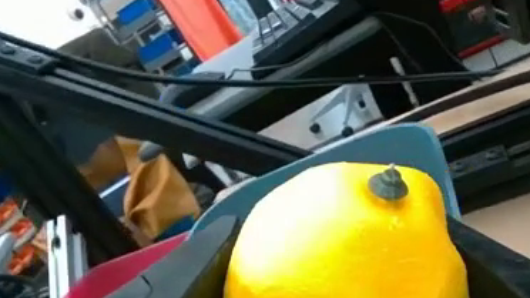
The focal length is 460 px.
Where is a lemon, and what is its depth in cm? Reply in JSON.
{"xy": [345, 283], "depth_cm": 7.4}
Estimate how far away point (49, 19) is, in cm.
364.1
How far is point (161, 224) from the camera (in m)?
1.150
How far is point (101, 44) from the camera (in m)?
1.280
